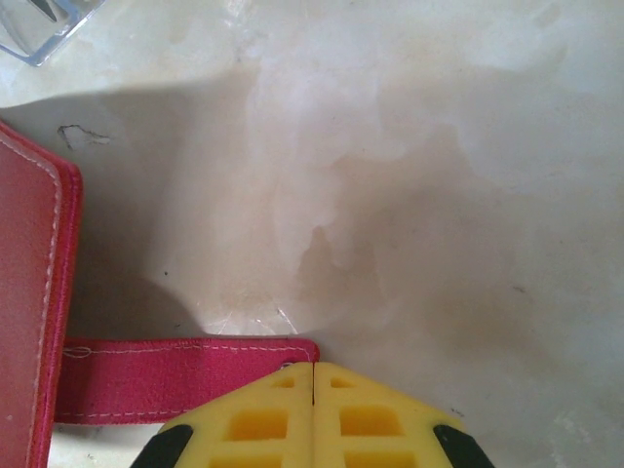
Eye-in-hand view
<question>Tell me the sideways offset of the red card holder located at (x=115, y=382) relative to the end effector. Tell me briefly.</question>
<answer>About 2.2 in to the left.</answer>
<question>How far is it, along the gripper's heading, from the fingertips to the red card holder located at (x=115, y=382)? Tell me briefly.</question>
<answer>0.4 in ahead.</answer>
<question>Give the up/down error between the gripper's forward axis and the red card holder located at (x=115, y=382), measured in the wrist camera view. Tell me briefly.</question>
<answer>Jog 0.4 in down.</answer>
